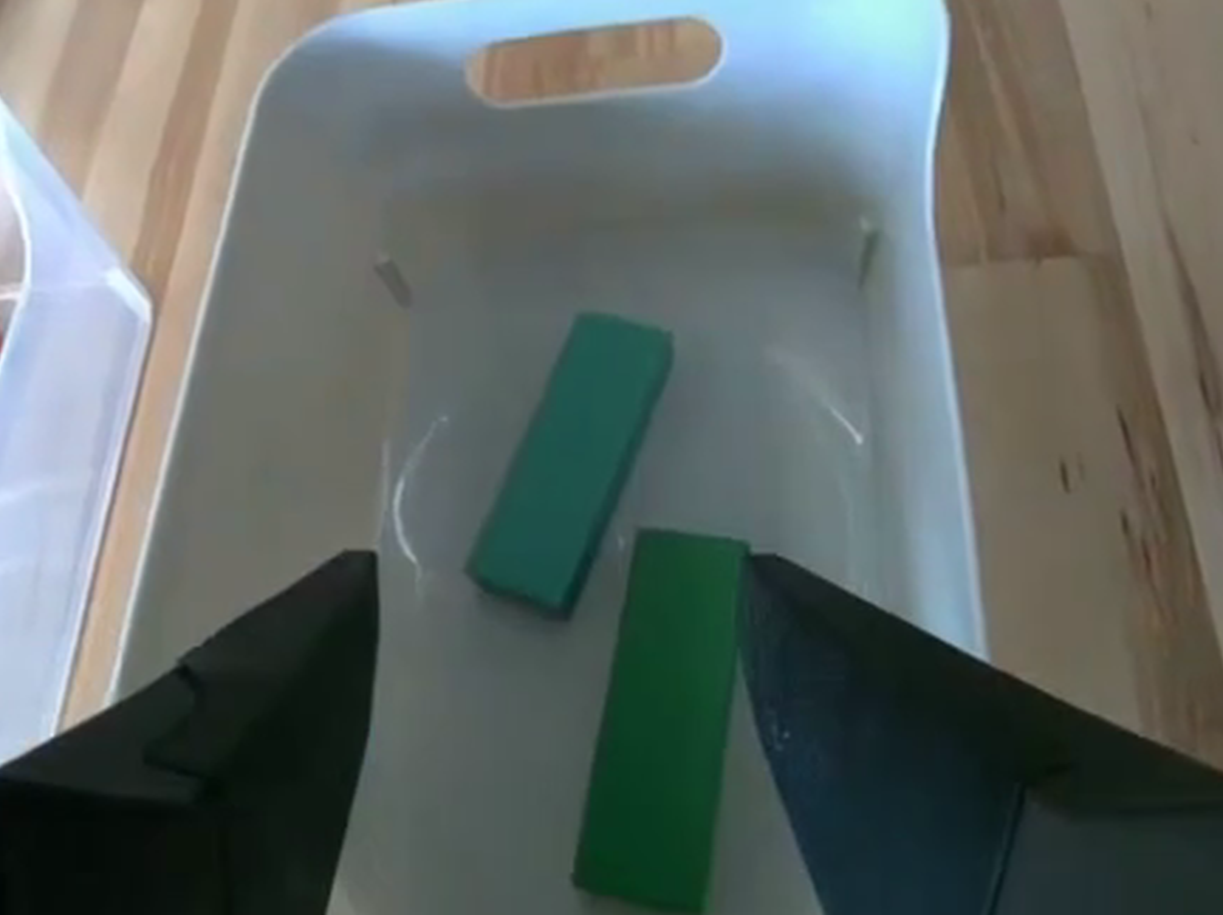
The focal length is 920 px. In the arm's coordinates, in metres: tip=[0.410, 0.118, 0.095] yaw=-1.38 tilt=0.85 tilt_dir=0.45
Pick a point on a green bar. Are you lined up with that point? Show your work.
Green bar: at (642, 865)
Going straight down, the gripper lands at: (665, 726)
Gap right in the image ≈ -0.007 m
Gap up in the image ≈ -0.026 m
Image right, in the arm's axes = (cos(yaw), sin(yaw)) = (cos(-1.38), sin(-1.38)) = (0.190, -0.982)
Image up, in the arm's axes = (-sin(yaw), cos(yaw)) = (0.982, 0.190)
Move = gap right × image right + gap up × image up = -0.007 × (0.190, -0.982) + (-0.026) × (0.982, 0.190) = (-0.027, 0.002) m
Goal = tip + move = (0.410, 0.118) + (-0.027, 0.002) = (0.383, 0.120) m
Distance to move = √((-0.027)² + 0.002²) = 0.027 m
Lined up (within 0.02 m)? 0.027 ≥ 0.02, so no
